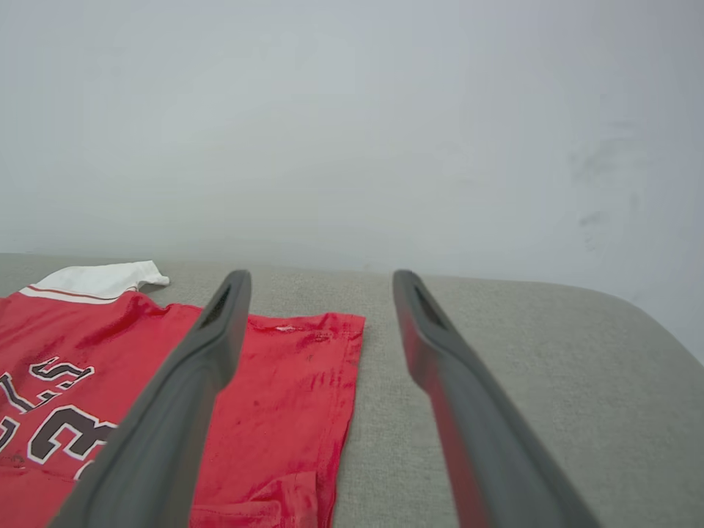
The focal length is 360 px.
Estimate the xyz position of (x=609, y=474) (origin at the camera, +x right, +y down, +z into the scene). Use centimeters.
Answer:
(17.3, 14.1, 24.9)

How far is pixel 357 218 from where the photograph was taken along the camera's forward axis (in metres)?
0.627

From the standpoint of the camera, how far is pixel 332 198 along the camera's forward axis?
0.612 m

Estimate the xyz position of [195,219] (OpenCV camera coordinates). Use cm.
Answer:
(-29.5, -8.5, 64.7)

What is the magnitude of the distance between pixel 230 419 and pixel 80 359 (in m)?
0.163

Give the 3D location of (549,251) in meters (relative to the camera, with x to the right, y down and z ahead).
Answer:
(0.332, -0.022, 0.633)

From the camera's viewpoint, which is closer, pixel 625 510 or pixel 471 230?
pixel 625 510

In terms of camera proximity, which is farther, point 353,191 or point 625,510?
point 353,191

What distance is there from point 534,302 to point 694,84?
39.2cm

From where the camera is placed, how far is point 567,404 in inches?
11.74

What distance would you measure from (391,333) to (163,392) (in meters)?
0.307

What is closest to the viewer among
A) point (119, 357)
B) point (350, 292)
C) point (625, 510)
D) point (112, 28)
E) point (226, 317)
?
point (226, 317)

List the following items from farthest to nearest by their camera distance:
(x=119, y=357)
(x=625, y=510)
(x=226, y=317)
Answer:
(x=119, y=357) > (x=625, y=510) > (x=226, y=317)

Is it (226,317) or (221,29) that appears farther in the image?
(221,29)

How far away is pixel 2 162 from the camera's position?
619 millimetres

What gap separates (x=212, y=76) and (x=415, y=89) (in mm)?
310

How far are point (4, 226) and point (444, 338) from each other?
100.2 centimetres

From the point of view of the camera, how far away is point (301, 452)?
0.792ft

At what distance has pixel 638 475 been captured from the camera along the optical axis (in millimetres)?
250

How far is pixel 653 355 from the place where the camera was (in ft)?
1.200

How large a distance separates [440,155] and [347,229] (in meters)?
0.194

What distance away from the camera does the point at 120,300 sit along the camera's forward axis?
35.9cm

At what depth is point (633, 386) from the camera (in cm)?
32.2
